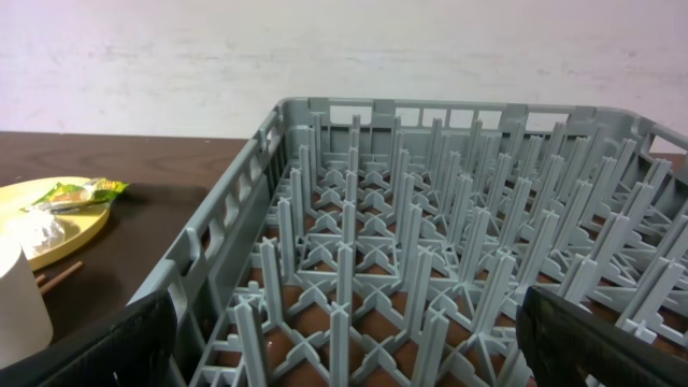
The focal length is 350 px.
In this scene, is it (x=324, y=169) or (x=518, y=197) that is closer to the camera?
(x=518, y=197)

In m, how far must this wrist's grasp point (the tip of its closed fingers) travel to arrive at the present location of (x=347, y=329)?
0.11

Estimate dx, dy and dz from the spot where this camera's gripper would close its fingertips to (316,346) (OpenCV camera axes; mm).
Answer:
(-18, 81, 166)

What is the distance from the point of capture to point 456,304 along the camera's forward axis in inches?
11.18

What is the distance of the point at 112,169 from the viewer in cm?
51.7

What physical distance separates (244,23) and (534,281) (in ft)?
1.67

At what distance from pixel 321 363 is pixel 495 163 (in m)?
0.38

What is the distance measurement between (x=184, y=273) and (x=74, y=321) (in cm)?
13.4

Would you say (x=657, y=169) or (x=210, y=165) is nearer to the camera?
(x=657, y=169)

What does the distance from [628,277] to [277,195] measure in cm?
36.7

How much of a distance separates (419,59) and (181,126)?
0.42 m

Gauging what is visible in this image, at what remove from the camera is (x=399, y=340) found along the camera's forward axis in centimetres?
26.5

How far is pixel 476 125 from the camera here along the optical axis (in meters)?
0.50

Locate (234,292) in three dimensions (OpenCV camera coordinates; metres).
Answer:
(-0.090, 0.086, 0.298)

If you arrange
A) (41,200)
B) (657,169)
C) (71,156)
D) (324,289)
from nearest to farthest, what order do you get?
(324,289)
(657,169)
(41,200)
(71,156)

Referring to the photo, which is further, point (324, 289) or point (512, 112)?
point (512, 112)

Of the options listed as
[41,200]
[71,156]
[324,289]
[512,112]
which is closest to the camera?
[324,289]

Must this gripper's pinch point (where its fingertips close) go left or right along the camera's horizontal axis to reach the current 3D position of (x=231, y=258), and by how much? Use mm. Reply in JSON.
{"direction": "left", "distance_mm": 93}

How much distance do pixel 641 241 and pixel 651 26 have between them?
357 mm

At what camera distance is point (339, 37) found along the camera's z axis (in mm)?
529

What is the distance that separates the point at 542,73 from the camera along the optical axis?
54.3 cm

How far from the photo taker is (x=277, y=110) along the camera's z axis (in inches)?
18.00

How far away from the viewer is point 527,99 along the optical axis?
564 millimetres

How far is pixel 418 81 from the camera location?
21.92 inches

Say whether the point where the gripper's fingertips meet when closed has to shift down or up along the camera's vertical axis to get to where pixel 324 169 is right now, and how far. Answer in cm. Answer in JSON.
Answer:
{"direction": "up", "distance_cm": 6.7}

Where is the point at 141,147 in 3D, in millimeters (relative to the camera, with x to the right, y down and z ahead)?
(-335, -74, 582)

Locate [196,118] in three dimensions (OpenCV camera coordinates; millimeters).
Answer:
(-251, -127, 604)
